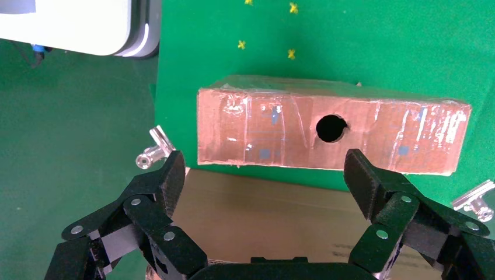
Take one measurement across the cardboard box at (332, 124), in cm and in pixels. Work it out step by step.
Physical size ~ 16.4 cm
Edge pixels: (198, 118), (465, 130)
Size in pixels = sqrt((465 - 198)**2 + (130 - 118)**2) = 267 px
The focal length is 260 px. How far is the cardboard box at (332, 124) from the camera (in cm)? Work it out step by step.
Depth = focal length * physical size / size in pixels = 260 * 16.4 / 267 = 16.0 cm
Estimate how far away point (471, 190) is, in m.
0.387
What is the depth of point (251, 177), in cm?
41.4
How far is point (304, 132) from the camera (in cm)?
15.9
